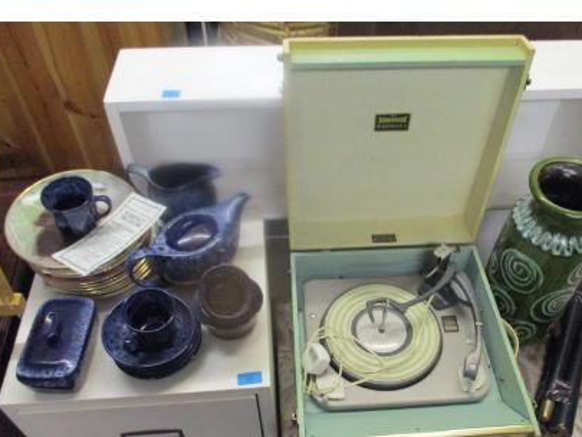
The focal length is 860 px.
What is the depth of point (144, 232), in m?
1.451
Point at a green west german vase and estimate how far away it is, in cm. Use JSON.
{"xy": [548, 243], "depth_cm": 141.5}
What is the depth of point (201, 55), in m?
1.558
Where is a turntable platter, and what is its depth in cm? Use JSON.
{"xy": [381, 338], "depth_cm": 148.8}
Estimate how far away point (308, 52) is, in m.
1.319
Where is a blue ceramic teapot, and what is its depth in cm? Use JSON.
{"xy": [191, 245], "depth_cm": 147.9}
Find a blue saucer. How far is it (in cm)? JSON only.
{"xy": [153, 357], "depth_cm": 135.3}
